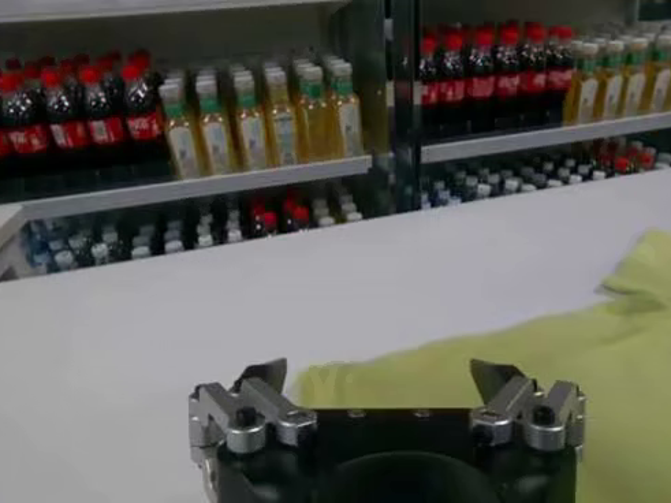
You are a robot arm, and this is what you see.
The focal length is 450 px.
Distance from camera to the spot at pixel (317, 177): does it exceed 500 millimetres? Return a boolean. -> true
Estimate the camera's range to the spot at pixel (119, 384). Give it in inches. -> Somewhere near 13.2 inches.
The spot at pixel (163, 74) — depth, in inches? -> Around 44.5 inches.
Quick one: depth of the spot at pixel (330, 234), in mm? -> Its depth is about 525 millimetres.
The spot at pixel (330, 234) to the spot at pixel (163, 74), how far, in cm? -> Approximately 84.6 centimetres.
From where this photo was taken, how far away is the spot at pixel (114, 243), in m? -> Approximately 1.055 metres.
